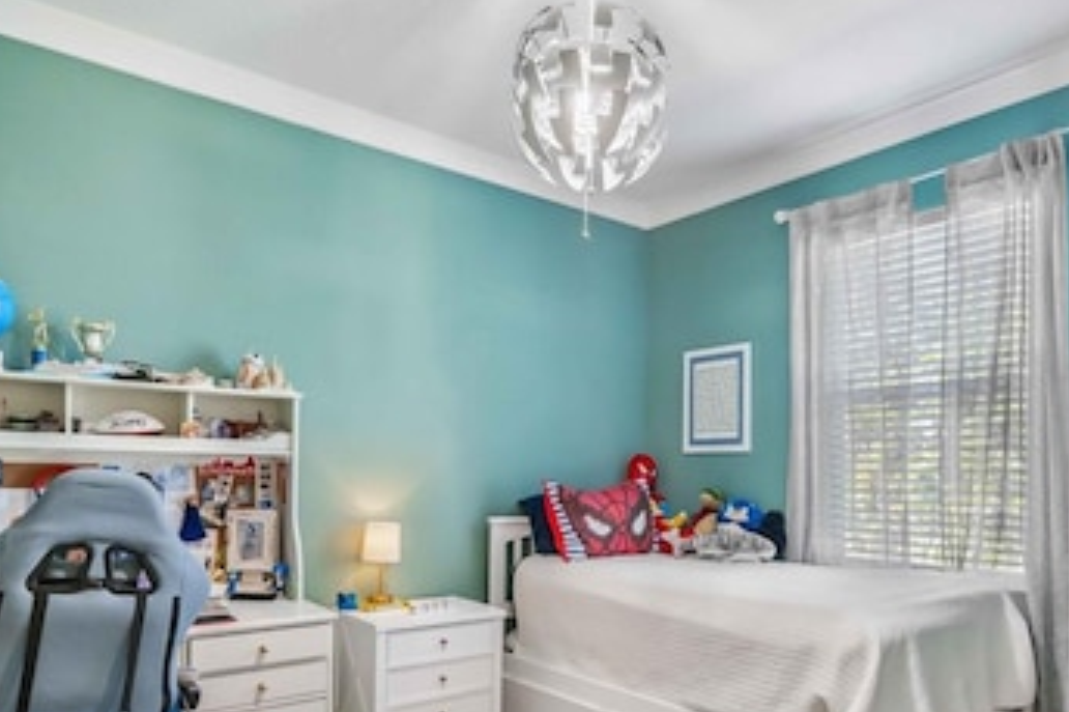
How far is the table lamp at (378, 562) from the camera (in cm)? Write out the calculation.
Edges: (382, 519), (378, 606)
True size ≈ 35.9 cm
Size in the image = sqrt((382 - 378)^2 + (606 - 519)^2) = 87 px
Focal length ≈ 780 px
Distance = focal length * true size / size in the image = 780 * 35.9 / 87 = 321.9 cm
